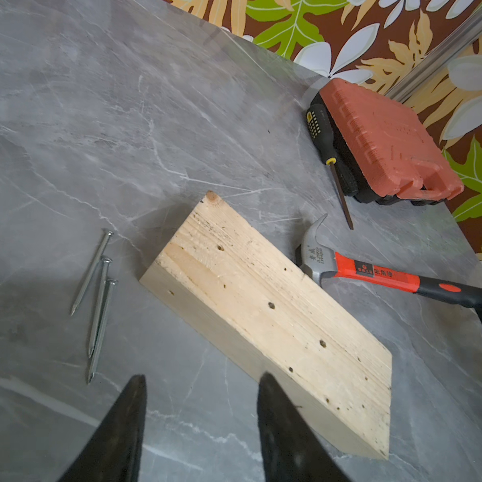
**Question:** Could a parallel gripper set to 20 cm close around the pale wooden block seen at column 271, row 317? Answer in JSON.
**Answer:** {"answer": true}

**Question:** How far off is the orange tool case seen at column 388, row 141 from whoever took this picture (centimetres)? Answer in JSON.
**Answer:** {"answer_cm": 39.9}

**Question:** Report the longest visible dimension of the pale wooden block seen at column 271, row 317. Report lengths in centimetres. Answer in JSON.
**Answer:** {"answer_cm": 20.2}

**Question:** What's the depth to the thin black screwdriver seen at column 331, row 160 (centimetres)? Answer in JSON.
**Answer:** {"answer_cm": 38.9}

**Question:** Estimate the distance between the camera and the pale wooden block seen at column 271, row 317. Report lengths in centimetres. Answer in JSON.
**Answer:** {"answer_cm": 18.7}

